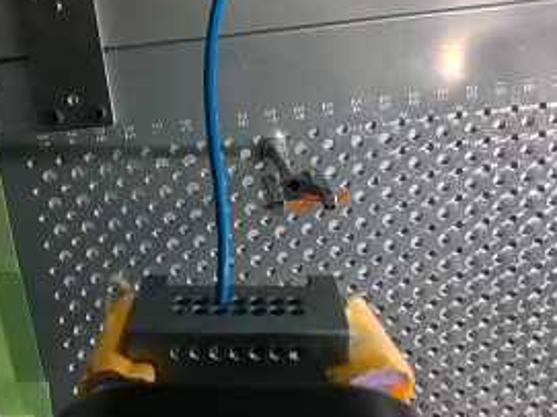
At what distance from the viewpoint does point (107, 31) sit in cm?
41.1

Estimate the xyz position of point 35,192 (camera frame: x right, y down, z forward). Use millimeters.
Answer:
(-173, -12, 432)

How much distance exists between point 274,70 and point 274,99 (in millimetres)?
19

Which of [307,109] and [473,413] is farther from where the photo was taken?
[473,413]

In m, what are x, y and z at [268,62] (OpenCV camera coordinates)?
(-0.007, -0.099, 0.428)

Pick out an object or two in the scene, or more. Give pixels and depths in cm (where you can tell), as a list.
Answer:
- blue cable [216,157]
- short post [282,173]
- clip [305,196]: 29.4 cm

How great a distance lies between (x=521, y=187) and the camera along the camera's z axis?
469 mm

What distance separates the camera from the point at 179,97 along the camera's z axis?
427 mm

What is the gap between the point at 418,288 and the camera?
1.576 feet

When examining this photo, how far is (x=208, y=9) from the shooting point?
0.415 meters

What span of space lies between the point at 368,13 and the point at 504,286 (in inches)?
9.00

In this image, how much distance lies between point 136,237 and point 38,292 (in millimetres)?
86

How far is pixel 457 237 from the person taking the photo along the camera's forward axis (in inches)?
18.63

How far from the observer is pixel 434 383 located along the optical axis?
50.1 cm

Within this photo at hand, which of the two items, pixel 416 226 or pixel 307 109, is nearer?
pixel 307 109

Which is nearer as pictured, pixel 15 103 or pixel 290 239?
pixel 15 103

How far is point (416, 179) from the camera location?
45.9 cm

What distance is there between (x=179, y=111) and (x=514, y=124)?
9.32 inches
